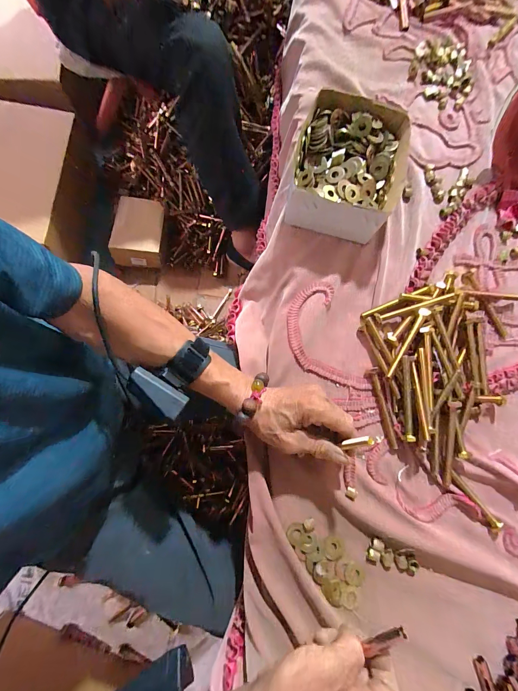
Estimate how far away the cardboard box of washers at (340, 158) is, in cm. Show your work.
Opposite edges: (368, 98), (331, 236)
True size ≈ 20.3 cm
Size in pixels = √((368 - 331)² + (236 - 98)²) = 143 px
Focal length ≈ 300 px
Depth = focal length · true size / size in pixels = 300 · 20.3 / 143 = 42.6 cm
